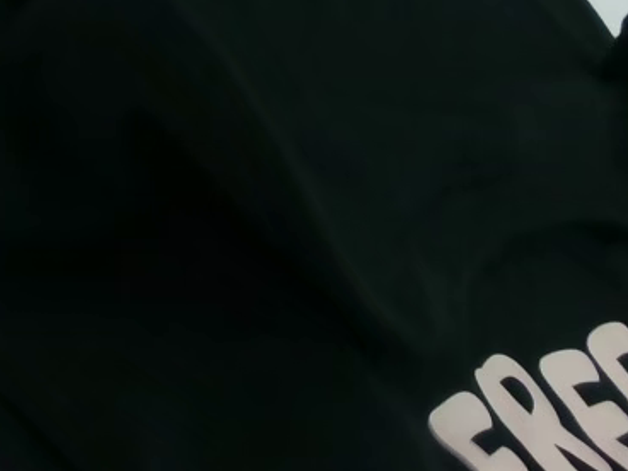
How far into the scene is the spot at x=364, y=190, counting from the camera?
=> 36.0 centimeters
How far is the spot at x=524, y=4 from me, looking through this camera?
=> 50.9 centimeters
I want to know how far the spot at x=540, y=29 is from the camera.
=> 50.4 centimeters
I'd like the distance from the camera to the spot at x=534, y=43.
=> 49.9 centimeters
